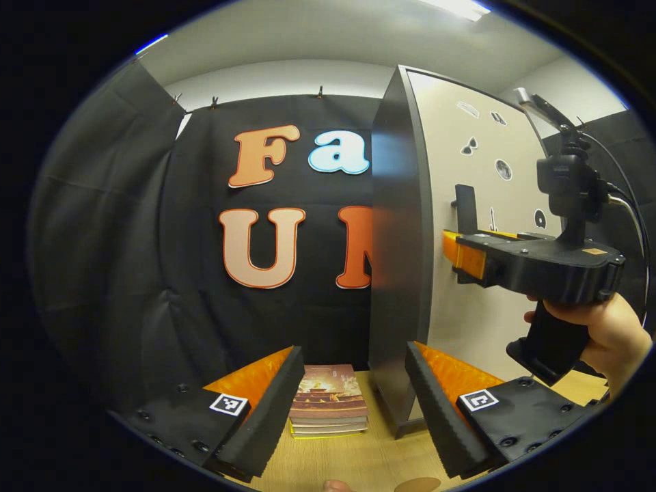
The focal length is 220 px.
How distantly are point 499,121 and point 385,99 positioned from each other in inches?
11.21

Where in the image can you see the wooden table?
(352,458)

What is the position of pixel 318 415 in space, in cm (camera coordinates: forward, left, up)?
(32.5, 3.2, -40.0)

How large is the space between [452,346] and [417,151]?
0.343 m

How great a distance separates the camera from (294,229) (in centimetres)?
71.8

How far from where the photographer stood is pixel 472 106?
0.932ft

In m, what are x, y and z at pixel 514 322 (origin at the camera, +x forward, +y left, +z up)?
(0.261, -0.329, -0.155)

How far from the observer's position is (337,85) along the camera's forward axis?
80.3 centimetres

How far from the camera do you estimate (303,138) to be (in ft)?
2.509

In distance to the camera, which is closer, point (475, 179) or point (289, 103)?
point (475, 179)

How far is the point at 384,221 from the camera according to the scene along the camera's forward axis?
1.543 feet

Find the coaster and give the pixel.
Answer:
[418,485]

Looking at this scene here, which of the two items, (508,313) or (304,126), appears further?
(304,126)

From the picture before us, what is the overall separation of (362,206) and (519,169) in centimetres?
51.0

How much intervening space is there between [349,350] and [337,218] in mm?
526

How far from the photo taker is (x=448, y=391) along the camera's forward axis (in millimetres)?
71

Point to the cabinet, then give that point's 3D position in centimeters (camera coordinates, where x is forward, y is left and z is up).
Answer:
(399, 239), at (36.5, -12.4, 1.3)

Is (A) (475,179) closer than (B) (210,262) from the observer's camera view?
Yes

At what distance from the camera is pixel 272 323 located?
720mm

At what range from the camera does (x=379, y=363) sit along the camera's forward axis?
44.2cm

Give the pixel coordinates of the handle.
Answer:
(465, 199)
